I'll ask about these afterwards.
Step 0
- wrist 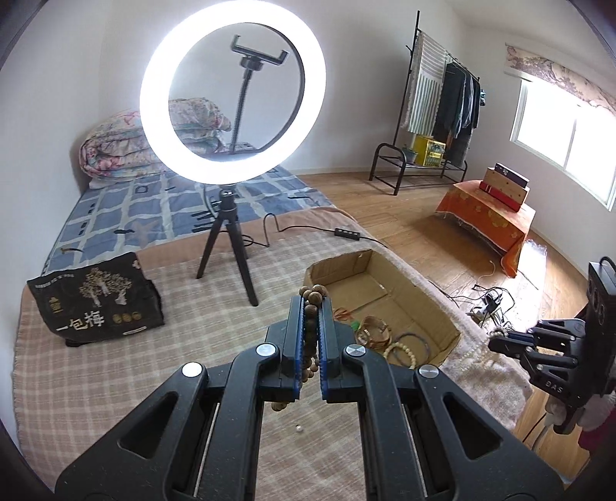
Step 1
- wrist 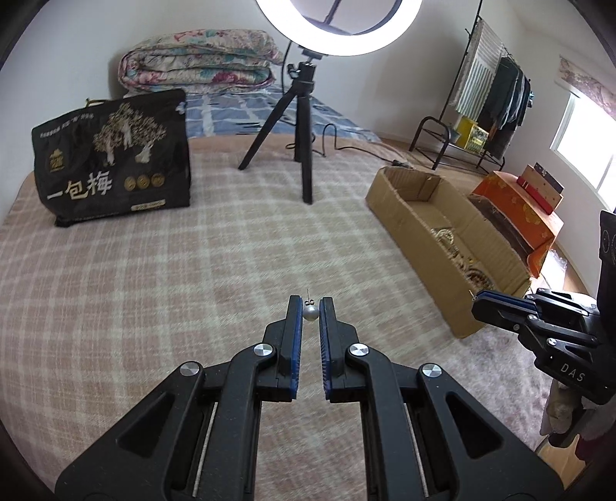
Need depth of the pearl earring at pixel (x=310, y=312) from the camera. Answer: Approximately 11.9 cm.
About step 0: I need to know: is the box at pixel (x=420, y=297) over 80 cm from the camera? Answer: No.
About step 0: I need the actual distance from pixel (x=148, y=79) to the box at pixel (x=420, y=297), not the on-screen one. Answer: Approximately 50.7 cm.
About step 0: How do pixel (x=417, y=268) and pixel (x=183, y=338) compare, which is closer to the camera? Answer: Pixel (x=183, y=338).
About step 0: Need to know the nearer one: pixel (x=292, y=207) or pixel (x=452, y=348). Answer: Pixel (x=452, y=348).
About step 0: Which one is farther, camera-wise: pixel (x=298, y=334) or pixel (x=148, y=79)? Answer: Pixel (x=148, y=79).
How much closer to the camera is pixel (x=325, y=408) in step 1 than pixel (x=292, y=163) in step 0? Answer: 166.9 cm.
